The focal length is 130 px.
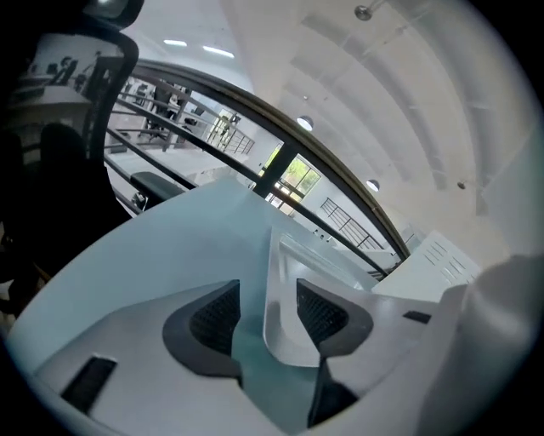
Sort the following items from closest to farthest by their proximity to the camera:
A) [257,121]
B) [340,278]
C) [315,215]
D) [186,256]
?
[186,256] < [340,278] < [257,121] < [315,215]

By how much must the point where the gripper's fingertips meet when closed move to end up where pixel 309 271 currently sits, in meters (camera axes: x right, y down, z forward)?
(0.054, 0.029, 0.080)

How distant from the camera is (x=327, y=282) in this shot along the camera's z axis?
0.189 metres

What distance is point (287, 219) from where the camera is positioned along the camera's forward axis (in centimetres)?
38.8

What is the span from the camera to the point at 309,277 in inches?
6.88

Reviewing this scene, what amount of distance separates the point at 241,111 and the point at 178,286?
49.4 centimetres

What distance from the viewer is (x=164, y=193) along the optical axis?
282 mm

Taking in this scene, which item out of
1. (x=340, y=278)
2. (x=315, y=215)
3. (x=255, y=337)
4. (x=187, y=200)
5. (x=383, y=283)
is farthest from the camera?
(x=315, y=215)

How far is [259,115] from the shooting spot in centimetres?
35.4

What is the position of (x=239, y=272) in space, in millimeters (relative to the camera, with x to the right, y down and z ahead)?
(-36, 62, 141)

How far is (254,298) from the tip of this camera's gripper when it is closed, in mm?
41

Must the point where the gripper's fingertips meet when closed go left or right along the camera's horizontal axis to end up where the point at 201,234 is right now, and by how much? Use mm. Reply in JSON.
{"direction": "left", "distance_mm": 94}

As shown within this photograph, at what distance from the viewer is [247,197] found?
333 mm

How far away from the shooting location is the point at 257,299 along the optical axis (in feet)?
0.399

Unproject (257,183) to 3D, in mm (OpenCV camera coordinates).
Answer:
(-50, -133, 477)

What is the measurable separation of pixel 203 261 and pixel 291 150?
0.432 meters

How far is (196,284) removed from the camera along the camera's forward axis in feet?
0.331

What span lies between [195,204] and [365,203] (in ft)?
1.991

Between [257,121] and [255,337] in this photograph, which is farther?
[257,121]

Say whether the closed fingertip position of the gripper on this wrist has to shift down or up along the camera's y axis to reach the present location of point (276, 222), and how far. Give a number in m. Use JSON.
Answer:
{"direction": "up", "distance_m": 0.043}

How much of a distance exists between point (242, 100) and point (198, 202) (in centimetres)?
38.3

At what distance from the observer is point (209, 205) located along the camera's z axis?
0.205 m

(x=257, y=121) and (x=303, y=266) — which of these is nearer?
(x=303, y=266)

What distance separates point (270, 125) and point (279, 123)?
28 millimetres

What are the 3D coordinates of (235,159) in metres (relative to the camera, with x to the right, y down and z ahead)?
(-0.131, -0.220, 0.447)

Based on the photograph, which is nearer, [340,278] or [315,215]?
[340,278]
